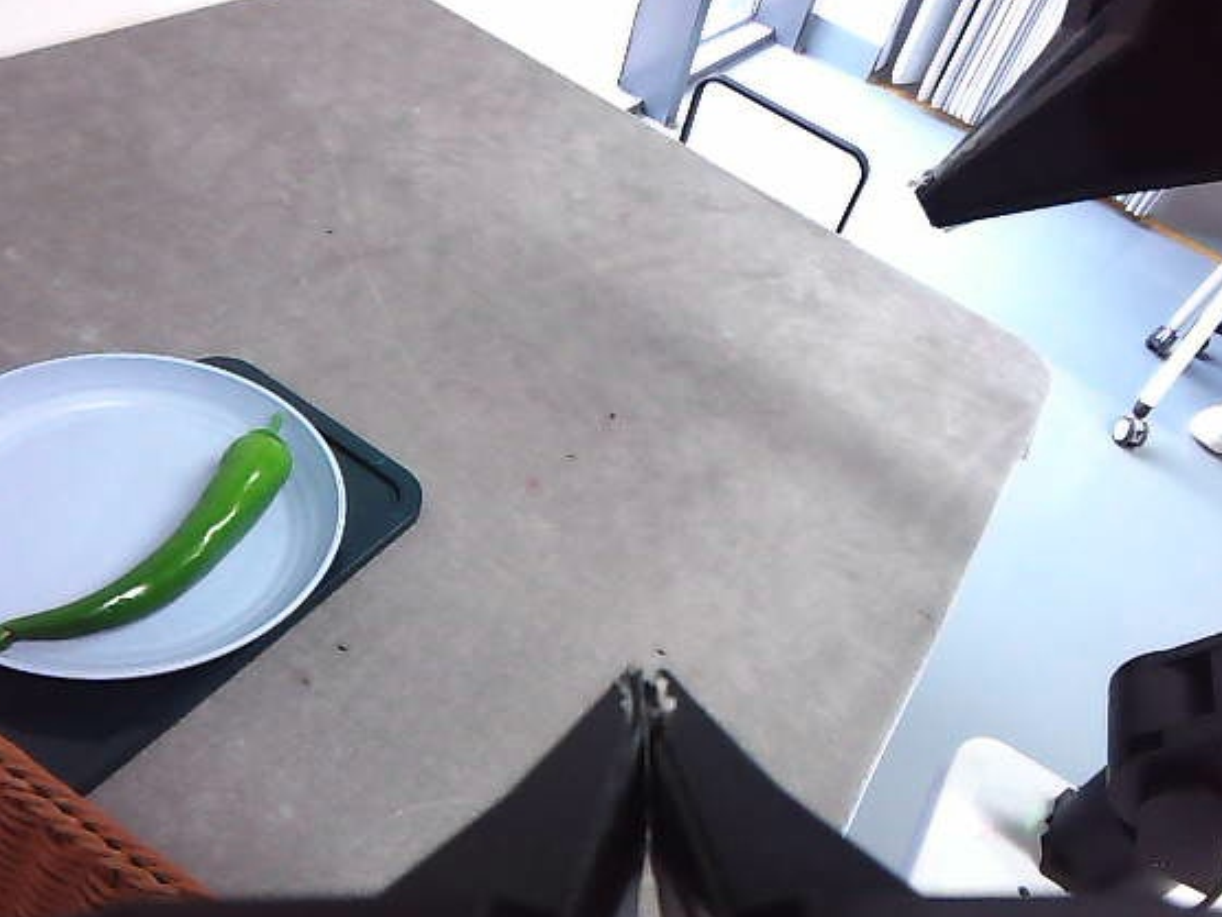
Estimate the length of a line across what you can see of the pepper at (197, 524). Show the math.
True span ≈ 14.4 cm
Opposite edges: (49, 639), (288, 455)
Apparent span = √((288 − 49)² + (639 − 455)²) = 302 px
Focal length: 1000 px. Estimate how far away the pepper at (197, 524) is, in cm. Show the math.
Distance = focal length × true span ÷ apparent span = 1000 × 14.4 ÷ 302 = 47.7 cm
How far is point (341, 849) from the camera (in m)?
0.428
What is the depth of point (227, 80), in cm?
80.5
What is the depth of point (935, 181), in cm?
25.9
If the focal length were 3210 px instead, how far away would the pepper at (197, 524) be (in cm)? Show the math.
Distance = focal length × true span ÷ apparent span = 3210 × 14.4 ÷ 302 = 153.1 cm
